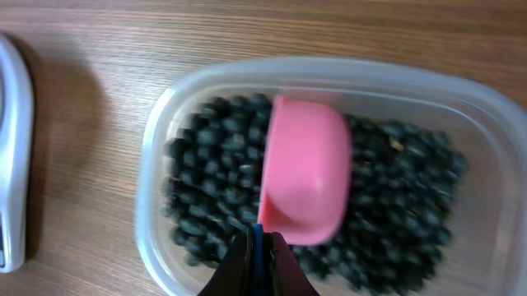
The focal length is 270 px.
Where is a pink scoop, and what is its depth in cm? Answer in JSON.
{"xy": [297, 117], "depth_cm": 12.5}
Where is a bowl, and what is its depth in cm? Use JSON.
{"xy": [492, 136], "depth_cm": 15.2}
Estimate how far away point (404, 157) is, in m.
0.128
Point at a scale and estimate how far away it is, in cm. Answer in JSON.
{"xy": [15, 82], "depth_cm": 22.4}
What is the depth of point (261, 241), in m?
0.086
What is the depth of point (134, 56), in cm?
21.6
